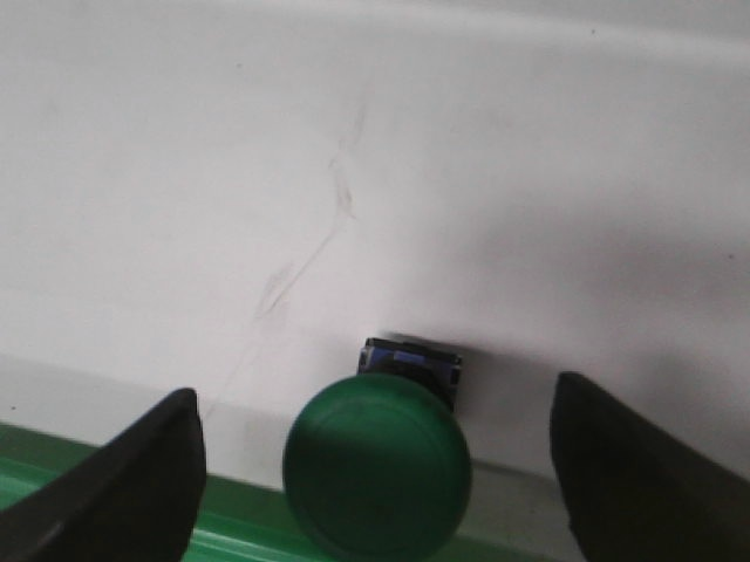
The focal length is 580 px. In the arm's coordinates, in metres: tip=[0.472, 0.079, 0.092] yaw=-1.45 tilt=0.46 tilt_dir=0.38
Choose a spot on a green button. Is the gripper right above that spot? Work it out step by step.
Green button: pixel (377, 463)
Going straight down, the gripper lands at: (386, 425)
Error right in the picture ≈ -0.002 m
Error up in the picture ≈ -0.007 m
Picture right, in the arm's axes = (cos(yaw), sin(yaw)) = (cos(-1.45), sin(-1.45)) = (0.121, -0.993)
Picture up, in the arm's axes = (-sin(yaw), cos(yaw)) = (0.993, 0.121)
Move = error right × picture right + error up × picture up = -0.002 × (0.121, -0.993) + (-0.007) × (0.993, 0.121) = (-0.007, 0.001) m
Goal = tip + move = (0.472, 0.079) + (-0.007, 0.001) = (0.465, 0.080) m
Length of the move = √((-0.007)² + 0.001²) = 0.007 m
Lined up (within 0.02 m)? 0.007 < 0.02, so yes
